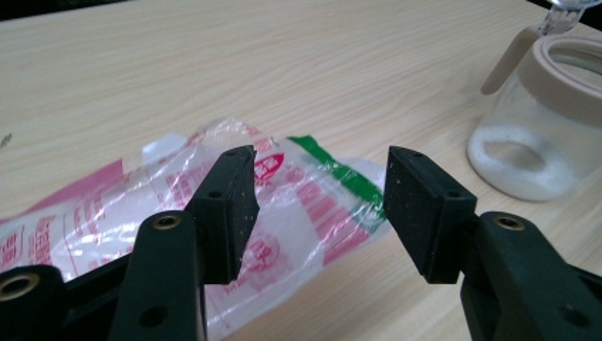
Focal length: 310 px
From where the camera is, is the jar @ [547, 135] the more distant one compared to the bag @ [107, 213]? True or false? true
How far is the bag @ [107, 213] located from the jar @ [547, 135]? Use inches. roughly 10.2 in
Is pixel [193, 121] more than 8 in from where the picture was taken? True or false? true
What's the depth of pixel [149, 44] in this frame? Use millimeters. roughly 341 mm
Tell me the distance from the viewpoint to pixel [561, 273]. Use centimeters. roughly 5.6 cm
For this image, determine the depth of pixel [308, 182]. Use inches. roughly 6.9 in
